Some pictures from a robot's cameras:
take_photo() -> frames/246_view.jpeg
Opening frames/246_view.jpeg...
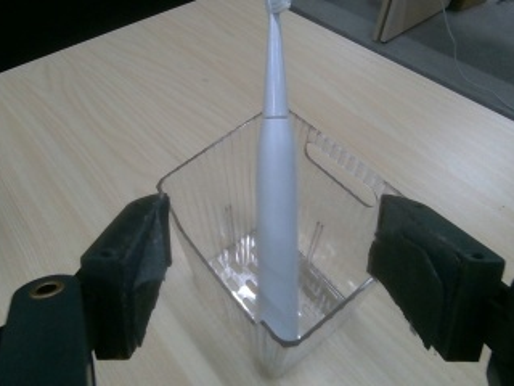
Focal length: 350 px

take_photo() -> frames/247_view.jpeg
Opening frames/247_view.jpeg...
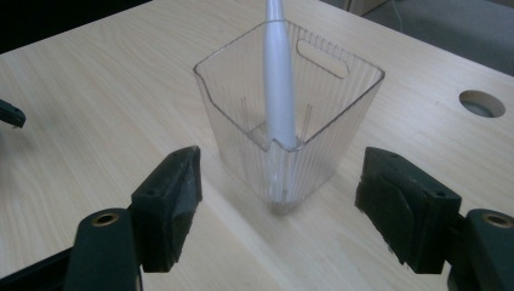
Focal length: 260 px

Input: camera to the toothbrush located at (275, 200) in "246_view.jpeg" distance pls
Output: Somewhere near 19 cm.
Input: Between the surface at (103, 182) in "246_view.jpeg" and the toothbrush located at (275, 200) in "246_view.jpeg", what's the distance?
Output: Just about 20 cm.
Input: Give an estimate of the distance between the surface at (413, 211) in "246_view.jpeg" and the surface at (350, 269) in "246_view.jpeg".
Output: Roughly 16 cm.
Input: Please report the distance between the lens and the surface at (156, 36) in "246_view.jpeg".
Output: Its depth is about 48 cm.
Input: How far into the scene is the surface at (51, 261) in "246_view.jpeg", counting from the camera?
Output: That's 27 cm.
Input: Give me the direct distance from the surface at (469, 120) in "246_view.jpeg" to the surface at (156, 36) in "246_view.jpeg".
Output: approx 41 cm
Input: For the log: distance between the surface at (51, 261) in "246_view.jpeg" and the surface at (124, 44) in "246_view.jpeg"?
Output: 32 cm
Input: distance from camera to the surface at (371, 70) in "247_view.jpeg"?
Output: That's 18 cm.
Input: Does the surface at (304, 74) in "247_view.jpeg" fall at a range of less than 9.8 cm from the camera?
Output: No.
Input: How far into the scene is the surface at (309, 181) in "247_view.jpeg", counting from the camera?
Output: Around 21 cm.
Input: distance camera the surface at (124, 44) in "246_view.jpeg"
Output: Maybe 47 cm.
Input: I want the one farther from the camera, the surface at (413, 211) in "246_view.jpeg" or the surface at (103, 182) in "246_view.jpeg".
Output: The surface at (103, 182) in "246_view.jpeg" is more distant.
